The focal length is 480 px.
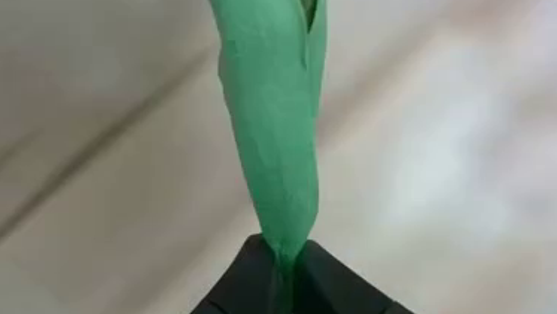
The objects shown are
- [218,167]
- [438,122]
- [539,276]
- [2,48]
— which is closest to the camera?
[2,48]

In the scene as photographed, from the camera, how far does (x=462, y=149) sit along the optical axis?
0.199 meters

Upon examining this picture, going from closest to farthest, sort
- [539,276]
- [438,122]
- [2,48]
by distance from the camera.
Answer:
[2,48] < [438,122] < [539,276]

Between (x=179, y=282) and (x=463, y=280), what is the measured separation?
135 millimetres

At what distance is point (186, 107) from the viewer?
0.137 metres

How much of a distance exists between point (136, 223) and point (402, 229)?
0.106m

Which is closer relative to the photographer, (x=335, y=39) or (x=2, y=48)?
(x=2, y=48)

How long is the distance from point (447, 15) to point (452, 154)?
53mm

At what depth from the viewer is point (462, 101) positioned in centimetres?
19.4

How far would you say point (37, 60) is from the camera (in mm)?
114

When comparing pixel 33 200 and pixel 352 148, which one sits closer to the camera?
pixel 33 200

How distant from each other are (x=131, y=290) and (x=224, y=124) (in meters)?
0.057

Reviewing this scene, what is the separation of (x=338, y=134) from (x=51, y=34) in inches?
3.71

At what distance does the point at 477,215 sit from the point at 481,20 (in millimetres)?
80

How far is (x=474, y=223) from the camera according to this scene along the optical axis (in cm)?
21.3

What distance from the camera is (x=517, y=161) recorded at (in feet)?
0.717

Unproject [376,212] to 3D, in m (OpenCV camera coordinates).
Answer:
(0.036, 0.021, 0.182)

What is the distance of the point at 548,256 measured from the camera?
0.247m

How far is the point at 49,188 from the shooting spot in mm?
122

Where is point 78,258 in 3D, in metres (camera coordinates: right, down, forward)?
(-0.056, 0.028, 0.129)

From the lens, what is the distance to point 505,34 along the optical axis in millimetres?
199

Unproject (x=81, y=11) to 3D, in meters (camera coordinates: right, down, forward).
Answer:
(-0.049, -0.036, 0.118)

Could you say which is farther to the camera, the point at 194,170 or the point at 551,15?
the point at 551,15
